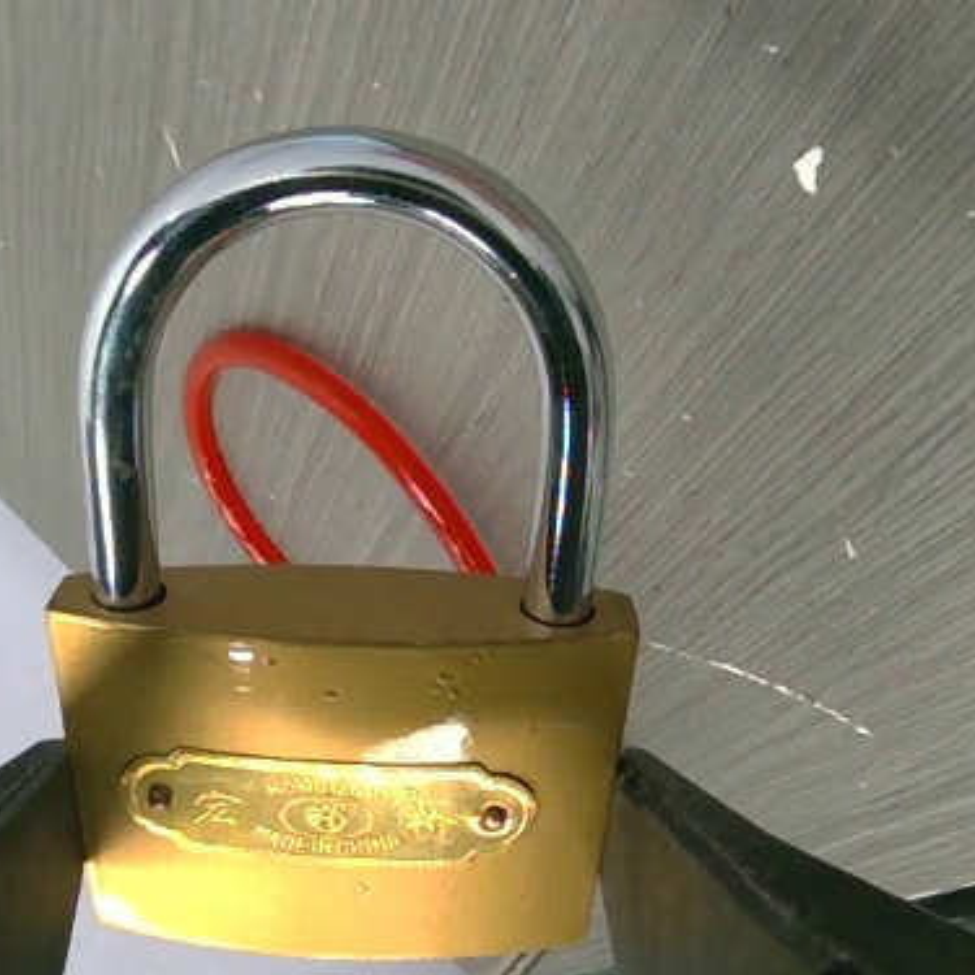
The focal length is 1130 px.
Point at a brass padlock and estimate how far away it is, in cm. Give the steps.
Position in the image: (347, 721)
Opposite edges: (92, 544), (594, 544)
Size in pixels = 594 − 92 = 502 px
Actual size ≈ 5.5 cm
Distance = focal length × actual size ÷ size in pixels = 1130 × 5.5 ÷ 502 = 12.4 cm
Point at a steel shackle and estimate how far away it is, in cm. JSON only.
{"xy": [315, 170], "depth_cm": 10.3}
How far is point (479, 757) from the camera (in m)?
0.129
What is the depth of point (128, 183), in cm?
43.8
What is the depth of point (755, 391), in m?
0.300
